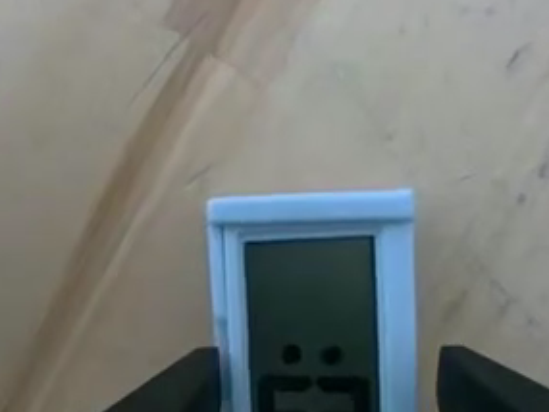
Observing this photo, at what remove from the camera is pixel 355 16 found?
0.12m

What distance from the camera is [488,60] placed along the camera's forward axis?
0.12 metres

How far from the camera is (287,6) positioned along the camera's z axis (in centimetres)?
11.4

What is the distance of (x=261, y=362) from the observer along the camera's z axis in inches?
4.09

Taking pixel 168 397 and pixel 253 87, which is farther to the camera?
pixel 253 87

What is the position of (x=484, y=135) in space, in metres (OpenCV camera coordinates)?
(0.039, -0.013, 0.116)

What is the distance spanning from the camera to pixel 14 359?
0.356 ft

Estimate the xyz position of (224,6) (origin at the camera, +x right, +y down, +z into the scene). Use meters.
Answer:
(-0.009, -0.035, 0.113)

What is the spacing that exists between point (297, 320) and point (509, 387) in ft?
0.12

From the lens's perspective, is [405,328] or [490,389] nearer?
[490,389]

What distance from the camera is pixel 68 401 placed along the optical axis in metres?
0.11

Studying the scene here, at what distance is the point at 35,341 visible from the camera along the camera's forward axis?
109 mm

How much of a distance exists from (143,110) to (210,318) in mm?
39

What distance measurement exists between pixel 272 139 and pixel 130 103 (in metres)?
0.03

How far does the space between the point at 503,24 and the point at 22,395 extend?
11.0 cm

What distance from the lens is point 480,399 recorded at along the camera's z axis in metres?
0.09

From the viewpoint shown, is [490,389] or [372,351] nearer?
[490,389]

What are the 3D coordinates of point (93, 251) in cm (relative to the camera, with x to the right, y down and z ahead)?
(-3.2, 0.8, 11.0)

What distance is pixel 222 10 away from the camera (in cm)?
11.3
